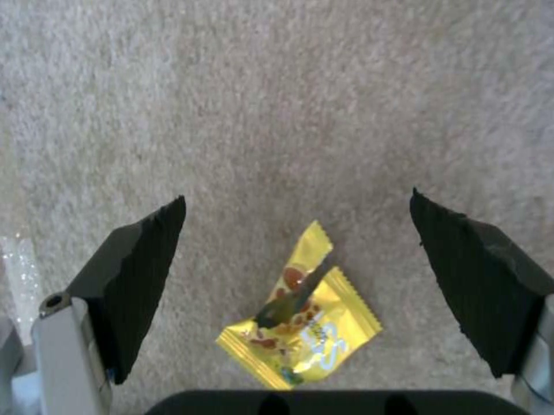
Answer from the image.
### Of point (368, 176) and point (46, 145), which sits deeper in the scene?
point (46, 145)

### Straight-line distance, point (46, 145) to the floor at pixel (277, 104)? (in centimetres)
17.4

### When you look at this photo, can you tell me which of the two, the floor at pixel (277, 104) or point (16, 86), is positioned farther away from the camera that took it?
point (16, 86)

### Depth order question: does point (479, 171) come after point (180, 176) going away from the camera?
No.

